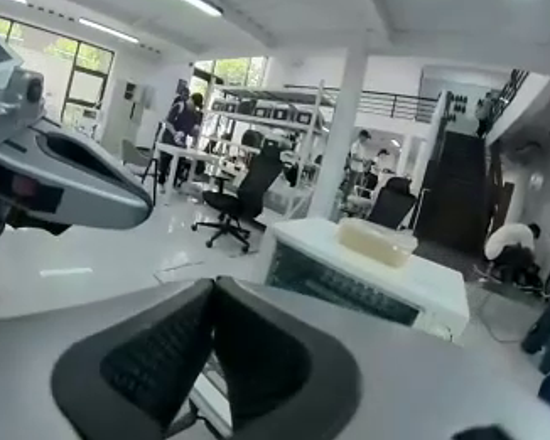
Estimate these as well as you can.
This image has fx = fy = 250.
[request] Depth reading at the oven @ (365,275)? I need it in m. A rough figure will do. Answer in a sentence.
[reply] It's about 0.5 m away.
[request] Depth reading at the surface at (70,2)? I need it in m. A rough figure will do. Answer in a sentence.
[reply] It's about 2.3 m away.
[request] Depth reading at the surface at (284,235)? I need it in m. A rough figure will do. Answer in a sentence.
[reply] It's about 0.6 m away.
[request] Depth reading at the surface at (204,4)? I need it in m. A rough figure will do. Answer in a sentence.
[reply] It's about 2.1 m away.
[request] Depth reading at the surface at (377,214)? I need it in m. A rough figure will do. Answer in a sentence.
[reply] It's about 2.9 m away.
[request] Depth reading at the surface at (407,46)? I need it in m. A rough figure will do. Answer in a sentence.
[reply] It's about 2.5 m away.
[request] For the log: distance between the surface at (204,4) and the oven @ (365,275)? I need it in m. A rough figure will do. Answer in a sentence.
[reply] I get 3.1 m.
